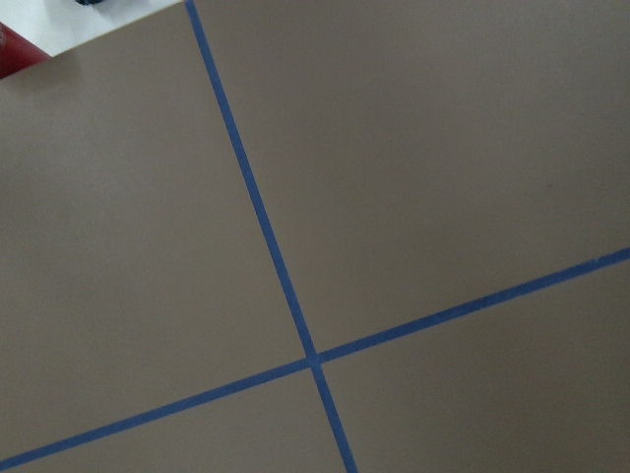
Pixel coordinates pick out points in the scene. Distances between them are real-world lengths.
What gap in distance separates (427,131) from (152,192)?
0.906 feet

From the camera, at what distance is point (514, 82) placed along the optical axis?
425mm

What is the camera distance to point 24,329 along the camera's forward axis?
0.463 meters

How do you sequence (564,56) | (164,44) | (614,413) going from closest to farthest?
(614,413), (564,56), (164,44)

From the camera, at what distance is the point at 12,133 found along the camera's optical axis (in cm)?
48.6

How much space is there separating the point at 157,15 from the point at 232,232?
0.803ft

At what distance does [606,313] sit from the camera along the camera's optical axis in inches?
15.60

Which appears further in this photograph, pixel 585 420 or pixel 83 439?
pixel 83 439

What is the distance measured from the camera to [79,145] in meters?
0.475

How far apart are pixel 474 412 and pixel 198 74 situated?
16.39 inches

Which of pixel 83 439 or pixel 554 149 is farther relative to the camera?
pixel 83 439

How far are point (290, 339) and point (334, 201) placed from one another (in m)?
0.136

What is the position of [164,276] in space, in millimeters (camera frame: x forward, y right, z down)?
(450, -148, 36)

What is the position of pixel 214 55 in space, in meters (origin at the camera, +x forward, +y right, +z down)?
(0.466, -0.103, -0.187)

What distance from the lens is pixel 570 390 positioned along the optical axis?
39.4 cm

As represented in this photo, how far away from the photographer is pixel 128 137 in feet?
1.536

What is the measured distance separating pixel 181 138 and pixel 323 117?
0.144 m

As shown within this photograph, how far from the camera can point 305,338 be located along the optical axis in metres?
0.427

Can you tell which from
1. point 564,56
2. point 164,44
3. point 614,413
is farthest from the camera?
point 164,44

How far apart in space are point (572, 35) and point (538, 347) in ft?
0.942

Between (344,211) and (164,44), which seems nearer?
(344,211)

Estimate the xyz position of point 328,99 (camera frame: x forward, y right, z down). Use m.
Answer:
(0.446, 0.012, -0.136)

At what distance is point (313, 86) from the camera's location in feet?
1.474
